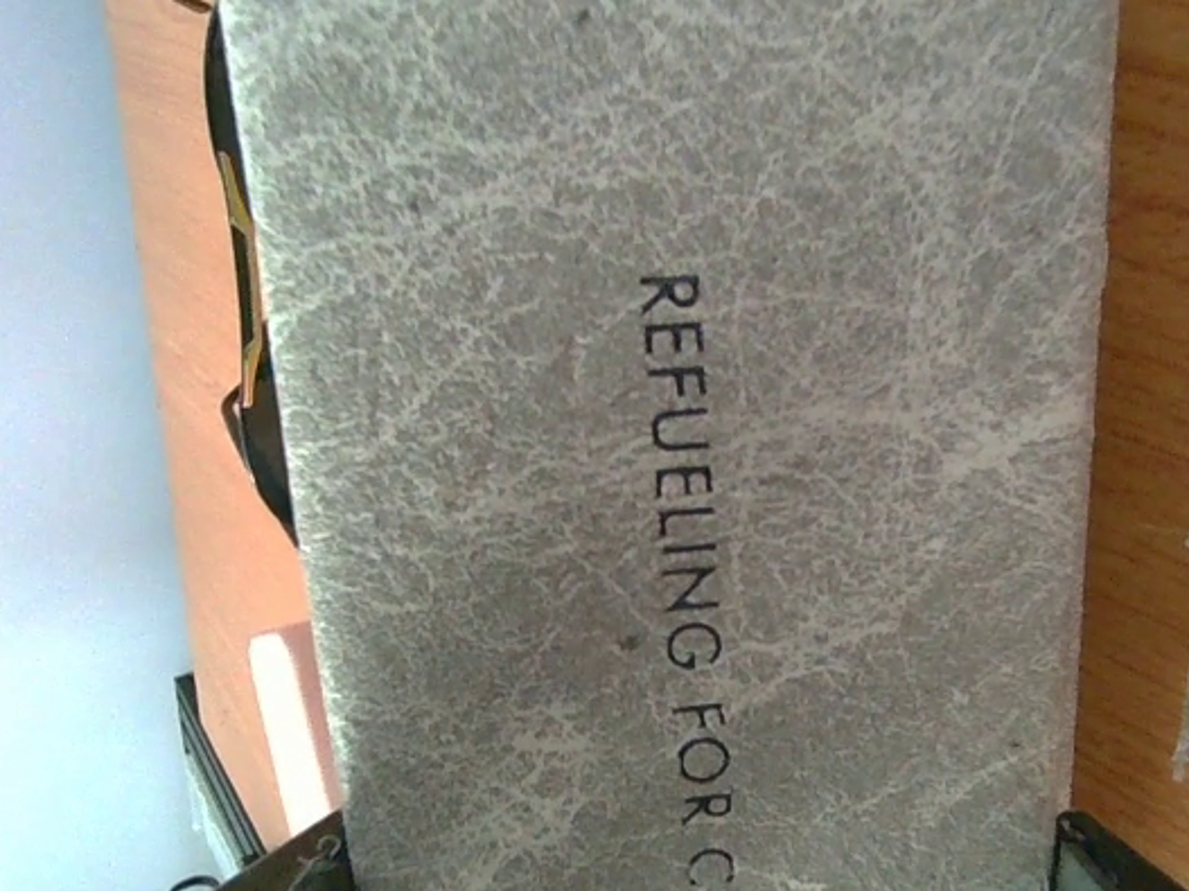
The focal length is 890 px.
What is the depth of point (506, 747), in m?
0.074
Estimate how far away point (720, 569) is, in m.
0.073
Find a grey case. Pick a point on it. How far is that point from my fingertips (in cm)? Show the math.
Where the fingertips would meet: at (725, 838), depth ≈ 9.6 cm
Grey case: at (684, 314), depth ≈ 6.8 cm
Forward = object depth - fingertip depth = 6.8 - 9.6 = -2.8 cm
Right of the fingertips ≈ -0.4 cm
Down from the fingertips ≈ -5.0 cm
Distance = sqrt(forward^2 + right^2 + down^2) = sqrt((-2.8)^2 + (-0.4)^2 + (-5.0)^2) = 5.7 cm
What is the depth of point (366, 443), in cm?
6.8
